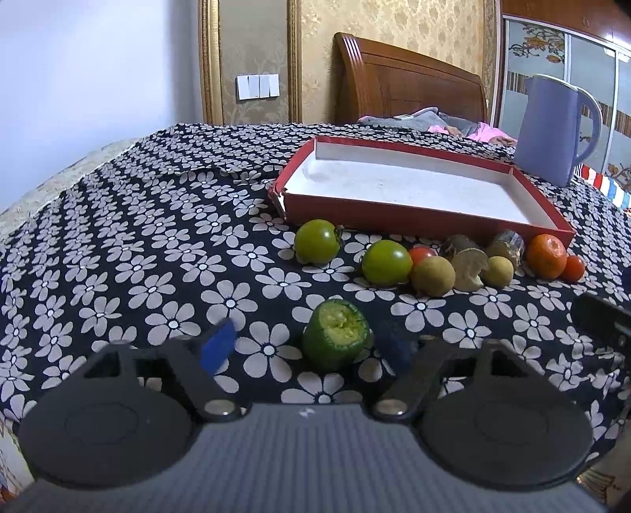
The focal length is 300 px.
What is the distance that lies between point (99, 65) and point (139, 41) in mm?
156

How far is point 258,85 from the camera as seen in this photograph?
0.936 meters

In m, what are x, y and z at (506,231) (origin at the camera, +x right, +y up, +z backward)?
(0.176, 0.017, -0.215)

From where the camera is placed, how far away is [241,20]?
2.544 feet

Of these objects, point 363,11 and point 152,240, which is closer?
point 152,240

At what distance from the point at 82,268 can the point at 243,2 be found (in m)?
1.038

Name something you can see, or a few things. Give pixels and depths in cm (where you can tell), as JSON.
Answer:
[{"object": "cut green fruit", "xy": [335, 335], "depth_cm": 13.5}, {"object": "blue kettle", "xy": [552, 130]}, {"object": "orange", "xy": [546, 255], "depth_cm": 20.0}, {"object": "red tray", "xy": [417, 220], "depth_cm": 24.1}, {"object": "wooden headboard", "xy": [410, 87], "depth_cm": 136.4}]

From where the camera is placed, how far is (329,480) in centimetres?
4.1

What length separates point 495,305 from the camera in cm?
17.4

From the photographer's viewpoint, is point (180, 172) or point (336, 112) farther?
point (336, 112)

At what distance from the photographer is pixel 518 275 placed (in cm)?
21.5

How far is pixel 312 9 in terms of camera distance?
0.931 metres

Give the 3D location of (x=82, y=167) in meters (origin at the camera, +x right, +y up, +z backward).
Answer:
(-0.511, 0.191, -0.507)

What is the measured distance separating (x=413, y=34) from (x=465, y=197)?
165.9 cm

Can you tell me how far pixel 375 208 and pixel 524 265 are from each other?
15.8cm

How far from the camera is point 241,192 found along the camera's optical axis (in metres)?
0.330

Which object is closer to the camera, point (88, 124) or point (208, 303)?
point (208, 303)

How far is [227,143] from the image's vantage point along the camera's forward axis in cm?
54.2
